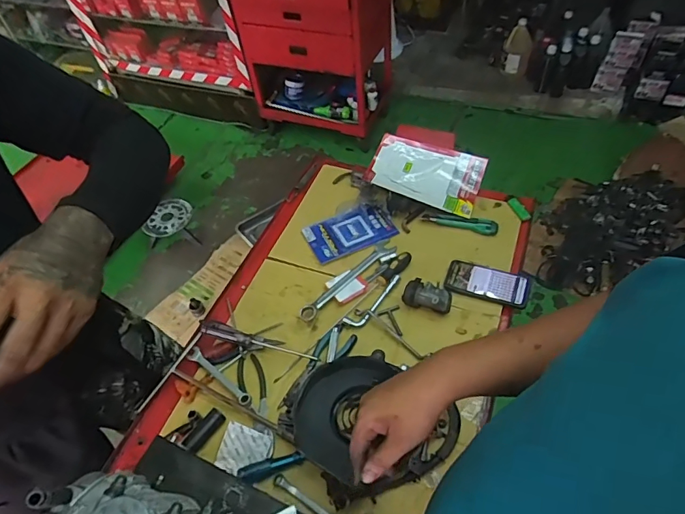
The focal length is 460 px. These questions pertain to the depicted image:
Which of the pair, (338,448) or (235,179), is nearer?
(338,448)

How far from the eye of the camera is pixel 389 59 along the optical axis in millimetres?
2620

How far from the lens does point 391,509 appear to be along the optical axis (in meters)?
0.709

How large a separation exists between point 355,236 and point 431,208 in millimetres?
191

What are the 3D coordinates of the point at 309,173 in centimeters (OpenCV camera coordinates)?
(-8.8, -22.2, 121.9)

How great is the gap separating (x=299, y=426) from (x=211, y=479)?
16.3 cm

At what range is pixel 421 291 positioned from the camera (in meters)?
0.920

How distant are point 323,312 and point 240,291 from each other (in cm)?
20.1

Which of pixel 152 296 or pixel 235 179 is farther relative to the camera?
pixel 235 179

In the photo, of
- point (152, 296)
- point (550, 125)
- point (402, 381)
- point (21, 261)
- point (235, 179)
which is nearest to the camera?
point (21, 261)

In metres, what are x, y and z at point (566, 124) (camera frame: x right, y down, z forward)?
(1.202, -0.712, 2.453)

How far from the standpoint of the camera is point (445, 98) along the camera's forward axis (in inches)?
98.59

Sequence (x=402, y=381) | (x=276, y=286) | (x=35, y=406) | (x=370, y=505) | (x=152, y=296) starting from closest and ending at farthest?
(x=402, y=381) < (x=35, y=406) < (x=370, y=505) < (x=276, y=286) < (x=152, y=296)

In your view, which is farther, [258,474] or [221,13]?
[221,13]

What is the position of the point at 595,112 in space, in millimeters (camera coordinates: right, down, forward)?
(1342, -765, 2422)

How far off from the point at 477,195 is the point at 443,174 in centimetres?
10.0

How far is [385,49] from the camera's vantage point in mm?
2578

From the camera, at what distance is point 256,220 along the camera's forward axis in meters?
2.043

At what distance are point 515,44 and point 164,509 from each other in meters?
2.611

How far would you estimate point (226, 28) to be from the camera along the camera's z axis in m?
2.122

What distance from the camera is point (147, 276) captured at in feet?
6.371

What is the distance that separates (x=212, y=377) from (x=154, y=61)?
2266 mm

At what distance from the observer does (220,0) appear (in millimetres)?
2001
